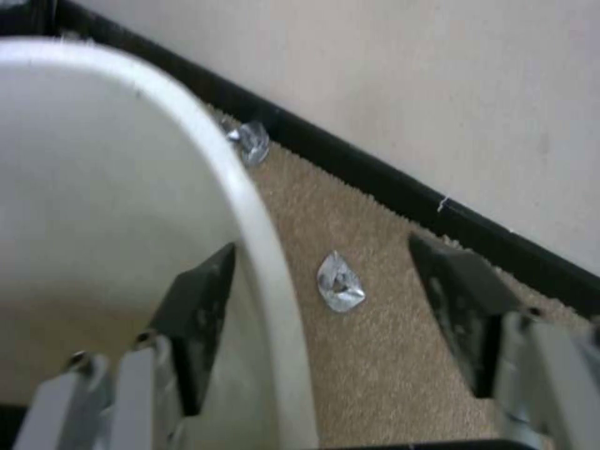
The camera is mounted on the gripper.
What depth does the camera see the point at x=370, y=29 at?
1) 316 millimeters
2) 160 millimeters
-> 1
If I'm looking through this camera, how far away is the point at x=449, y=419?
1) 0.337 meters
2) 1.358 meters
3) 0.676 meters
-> 1
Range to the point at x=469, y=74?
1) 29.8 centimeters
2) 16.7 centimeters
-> 1
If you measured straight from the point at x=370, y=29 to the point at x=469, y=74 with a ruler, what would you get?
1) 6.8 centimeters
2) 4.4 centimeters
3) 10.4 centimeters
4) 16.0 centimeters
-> 3
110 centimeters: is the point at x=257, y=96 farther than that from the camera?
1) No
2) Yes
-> 1
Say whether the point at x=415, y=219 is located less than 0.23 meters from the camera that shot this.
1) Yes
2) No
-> 2
